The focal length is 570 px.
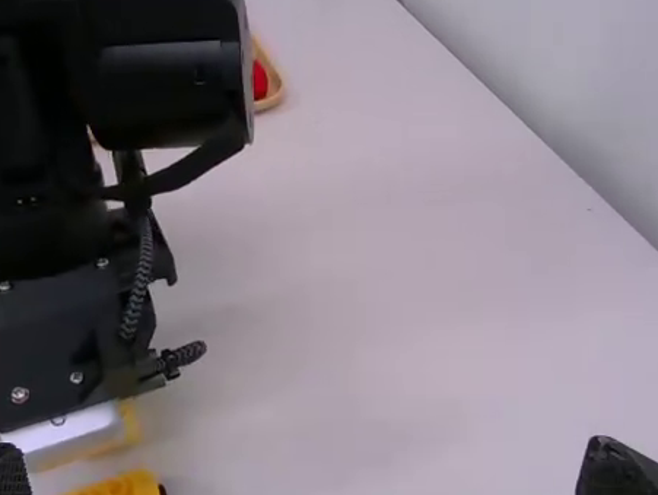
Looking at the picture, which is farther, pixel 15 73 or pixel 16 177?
pixel 16 177

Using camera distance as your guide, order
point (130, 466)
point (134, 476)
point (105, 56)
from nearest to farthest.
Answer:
point (105, 56) → point (134, 476) → point (130, 466)

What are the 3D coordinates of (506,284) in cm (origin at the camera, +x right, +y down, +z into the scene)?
(12.5, 2.6, 41.1)

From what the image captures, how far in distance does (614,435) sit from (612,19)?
1.060 feet

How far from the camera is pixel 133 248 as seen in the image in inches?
9.69

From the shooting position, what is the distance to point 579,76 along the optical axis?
508mm

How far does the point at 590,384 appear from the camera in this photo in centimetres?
36.1

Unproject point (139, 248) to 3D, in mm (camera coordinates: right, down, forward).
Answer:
(-82, 1, 243)

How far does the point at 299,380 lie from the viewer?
34.3 cm

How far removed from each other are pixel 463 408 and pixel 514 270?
0.404 ft

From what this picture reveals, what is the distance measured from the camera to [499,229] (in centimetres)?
44.8

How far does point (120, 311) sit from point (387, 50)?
1.593ft

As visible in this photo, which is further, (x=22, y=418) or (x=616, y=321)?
(x=616, y=321)

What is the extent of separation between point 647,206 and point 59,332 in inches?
17.68

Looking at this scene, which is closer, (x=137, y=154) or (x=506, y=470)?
(x=137, y=154)

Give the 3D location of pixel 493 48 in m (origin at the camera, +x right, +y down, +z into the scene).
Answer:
(0.169, -0.204, 0.601)

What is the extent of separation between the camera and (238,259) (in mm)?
403

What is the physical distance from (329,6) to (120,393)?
0.586m

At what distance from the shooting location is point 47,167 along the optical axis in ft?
0.682

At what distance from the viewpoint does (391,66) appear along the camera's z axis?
23.58 inches

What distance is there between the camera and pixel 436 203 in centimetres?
46.1

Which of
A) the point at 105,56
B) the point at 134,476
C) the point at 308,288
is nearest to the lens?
the point at 105,56

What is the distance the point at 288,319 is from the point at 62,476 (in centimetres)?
15.9
